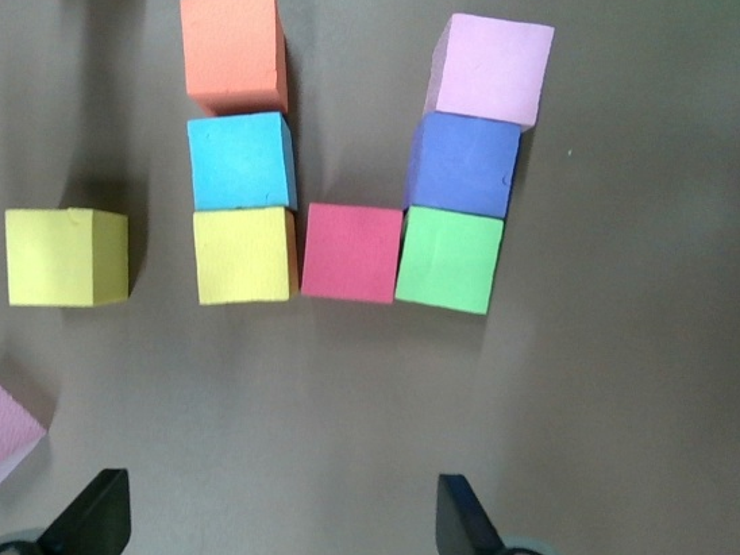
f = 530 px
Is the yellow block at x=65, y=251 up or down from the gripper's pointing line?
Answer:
up
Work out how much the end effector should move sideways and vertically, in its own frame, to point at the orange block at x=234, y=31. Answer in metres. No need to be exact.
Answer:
left by 0.04 metres, then up by 0.22 metres
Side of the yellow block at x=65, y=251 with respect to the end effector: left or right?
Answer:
left
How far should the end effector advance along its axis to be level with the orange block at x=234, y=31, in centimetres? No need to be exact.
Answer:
18 centimetres
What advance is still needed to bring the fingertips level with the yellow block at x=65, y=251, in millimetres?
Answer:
188 millimetres
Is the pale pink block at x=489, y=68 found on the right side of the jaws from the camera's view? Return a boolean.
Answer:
true
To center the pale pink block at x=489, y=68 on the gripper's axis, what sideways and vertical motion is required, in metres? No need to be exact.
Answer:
right by 0.12 metres, then up by 0.19 metres
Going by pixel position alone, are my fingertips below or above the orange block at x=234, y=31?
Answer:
below
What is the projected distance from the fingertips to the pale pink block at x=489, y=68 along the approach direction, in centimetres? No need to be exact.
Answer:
17 centimetres
